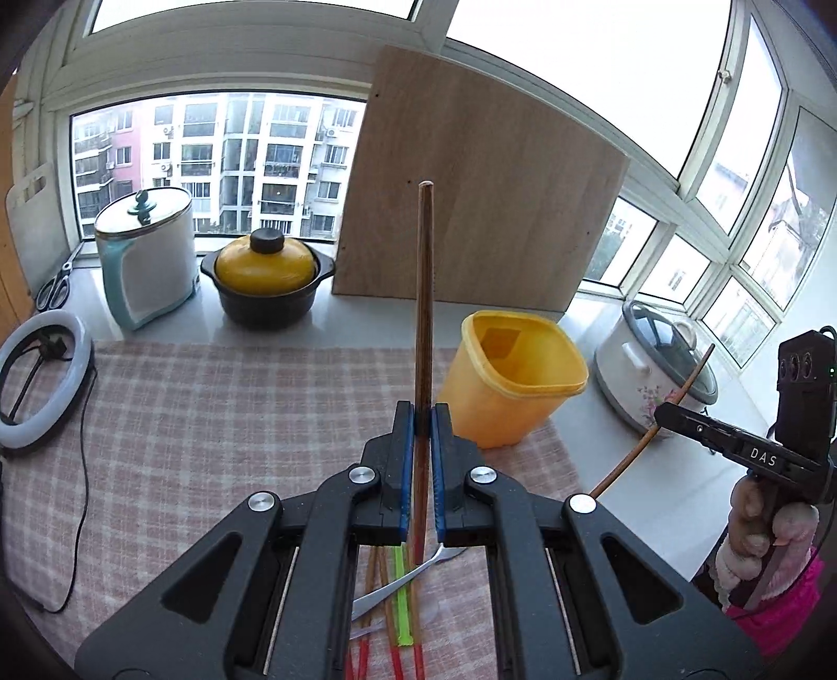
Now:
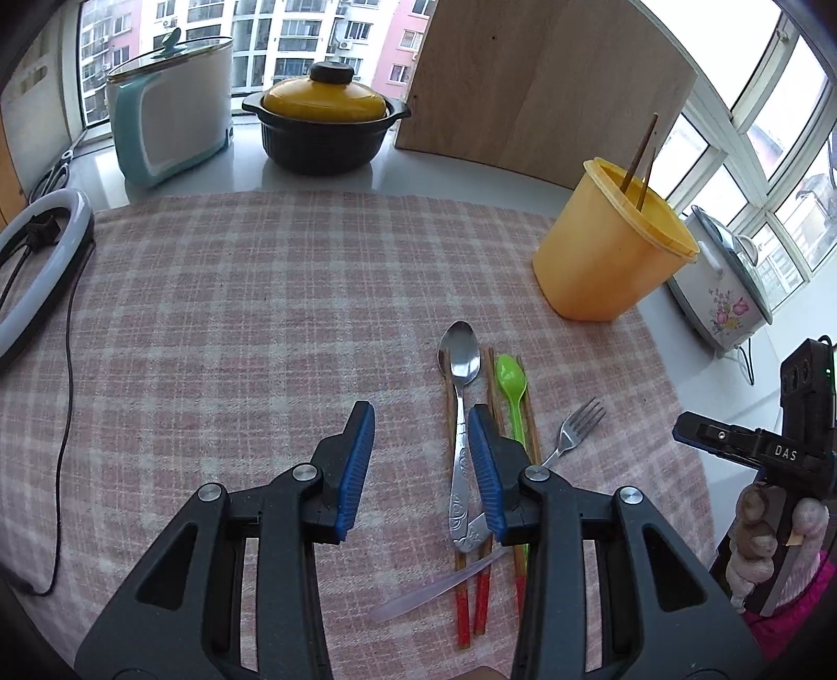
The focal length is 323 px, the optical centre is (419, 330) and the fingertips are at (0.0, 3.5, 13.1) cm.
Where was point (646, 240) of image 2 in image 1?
[506, 396]
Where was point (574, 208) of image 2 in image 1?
[457, 362]
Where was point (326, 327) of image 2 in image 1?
[259, 465]
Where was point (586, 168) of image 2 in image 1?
[463, 327]
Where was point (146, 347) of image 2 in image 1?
[140, 465]
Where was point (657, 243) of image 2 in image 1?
[519, 396]
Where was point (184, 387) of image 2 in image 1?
[166, 496]
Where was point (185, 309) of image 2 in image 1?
[165, 442]
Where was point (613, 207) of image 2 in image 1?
[476, 372]
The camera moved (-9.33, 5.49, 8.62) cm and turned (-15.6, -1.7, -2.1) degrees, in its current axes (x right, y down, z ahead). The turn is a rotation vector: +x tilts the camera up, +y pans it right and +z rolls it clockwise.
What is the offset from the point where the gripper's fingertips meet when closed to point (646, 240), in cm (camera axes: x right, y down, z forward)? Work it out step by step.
Same point in image 1: (506, 396)
Lens distortion: too large to triangulate
Estimated depth ~ 19.9 cm
Right of the camera ~ 17.7 cm
Down from the camera ~ -7.0 cm
From the fingertips = (right, down, depth) - fingertips = (17.7, -7.0, 19.9) - (0.0, 3.5, 13.1) = (17.7, -10.5, 6.8) cm
Between the fingers? no
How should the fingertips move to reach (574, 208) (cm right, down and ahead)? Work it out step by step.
Same point in image 1: (457, 362)
Lens distortion: too large to triangulate
Estimated depth ~ 26.4 cm
Right of the camera ~ 14.6 cm
Down from the camera ~ -11.5 cm
From the fingertips = (right, down, depth) - fingertips = (14.6, -11.5, 26.4) - (0.0, 3.5, 13.1) = (14.6, -15.0, 13.3) cm
Between the fingers? no
